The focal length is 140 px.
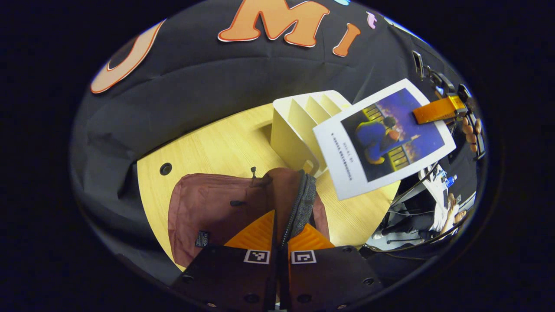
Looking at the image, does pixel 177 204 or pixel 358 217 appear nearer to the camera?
pixel 177 204

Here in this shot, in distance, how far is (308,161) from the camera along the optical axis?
1.171 feet

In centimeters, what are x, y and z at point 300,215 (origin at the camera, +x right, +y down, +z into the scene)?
(2.1, 5.7, 11.0)

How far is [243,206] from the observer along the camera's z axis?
0.986 ft

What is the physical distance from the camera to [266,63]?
1.211ft

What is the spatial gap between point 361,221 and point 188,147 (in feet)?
2.227

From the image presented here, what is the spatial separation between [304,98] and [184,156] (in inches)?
18.99

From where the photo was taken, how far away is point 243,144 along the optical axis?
0.483 metres

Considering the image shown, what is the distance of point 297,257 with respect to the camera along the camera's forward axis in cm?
6.1

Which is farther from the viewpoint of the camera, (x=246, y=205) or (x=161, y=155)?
(x=161, y=155)

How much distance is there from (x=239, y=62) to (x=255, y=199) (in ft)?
1.451

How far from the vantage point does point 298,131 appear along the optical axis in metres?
0.461

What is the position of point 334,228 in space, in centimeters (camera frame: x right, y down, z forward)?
(17.3, 23.9, 34.0)

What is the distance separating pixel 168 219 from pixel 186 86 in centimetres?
38.9

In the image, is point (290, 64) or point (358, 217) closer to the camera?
point (358, 217)

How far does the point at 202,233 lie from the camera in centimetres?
23.0

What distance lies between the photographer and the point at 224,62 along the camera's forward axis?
0.928 ft

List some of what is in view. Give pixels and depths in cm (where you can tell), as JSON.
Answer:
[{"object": "book", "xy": [381, 138]}, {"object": "dusty-pink schoolbag", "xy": [207, 204], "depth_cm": 27.7}, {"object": "wooden table", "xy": [217, 143], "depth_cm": 46.8}, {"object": "white bookshelf", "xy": [299, 125], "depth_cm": 44.0}, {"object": "seated person", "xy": [446, 212]}]
